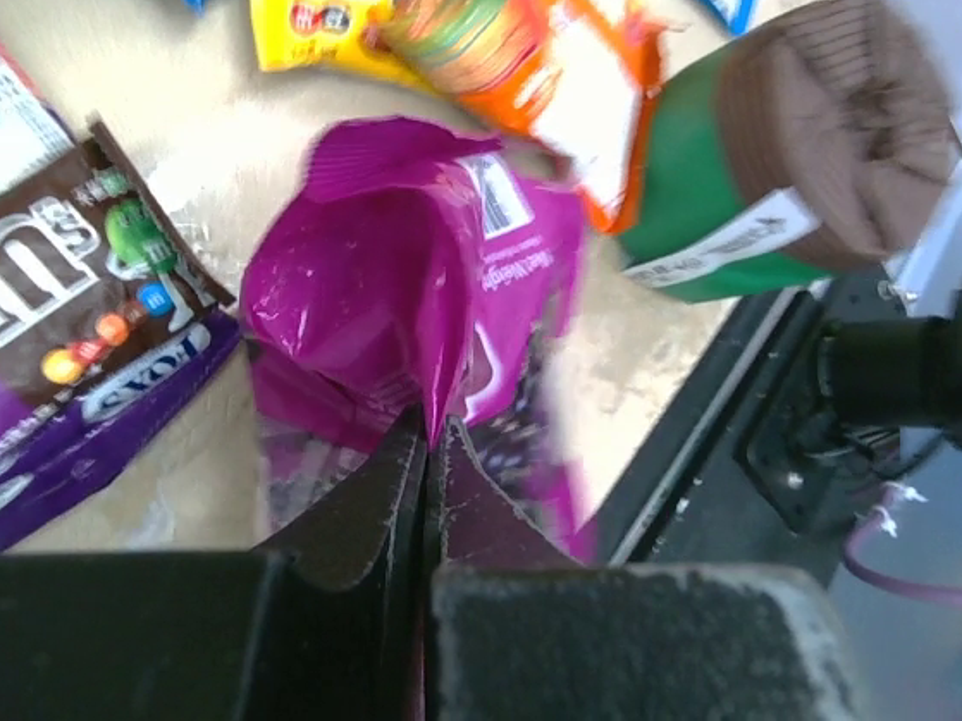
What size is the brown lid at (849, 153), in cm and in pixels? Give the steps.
Physical span ≈ 10.2 cm
Edges: (781, 17), (898, 249)
Apparent span = √((898 − 781)² + (249 − 17)²) = 260 px
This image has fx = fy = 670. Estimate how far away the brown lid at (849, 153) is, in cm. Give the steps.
Distance from the camera = focal length × physical span / apparent span = 670 × 10.2 / 260 = 26.3 cm
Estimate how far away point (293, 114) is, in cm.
25.6
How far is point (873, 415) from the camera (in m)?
0.38
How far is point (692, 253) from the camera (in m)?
0.30
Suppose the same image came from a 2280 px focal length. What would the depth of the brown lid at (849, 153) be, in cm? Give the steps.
Distance from the camera = focal length × physical span / apparent span = 2280 × 10.2 / 260 = 89.4 cm
